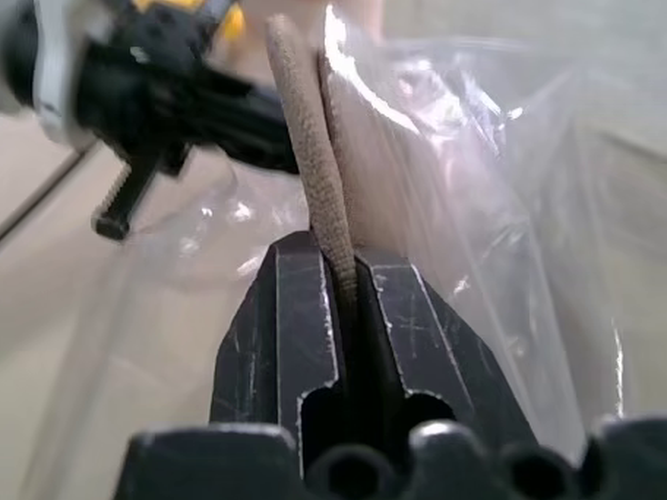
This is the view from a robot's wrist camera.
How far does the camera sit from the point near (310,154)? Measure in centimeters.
9.2 centimeters
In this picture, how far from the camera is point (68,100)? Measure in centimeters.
20.3 centimeters
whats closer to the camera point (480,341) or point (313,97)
point (480,341)
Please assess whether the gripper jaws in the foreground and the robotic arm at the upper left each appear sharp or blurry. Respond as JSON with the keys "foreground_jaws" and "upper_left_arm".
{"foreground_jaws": "sharp", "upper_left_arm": "blurry"}
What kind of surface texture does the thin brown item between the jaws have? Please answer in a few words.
A woven, fabric-like texture
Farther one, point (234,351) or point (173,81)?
point (173,81)
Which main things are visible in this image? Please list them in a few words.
Dark gripper jaws, brown fabric-like item, clear plastic, black robotic arm
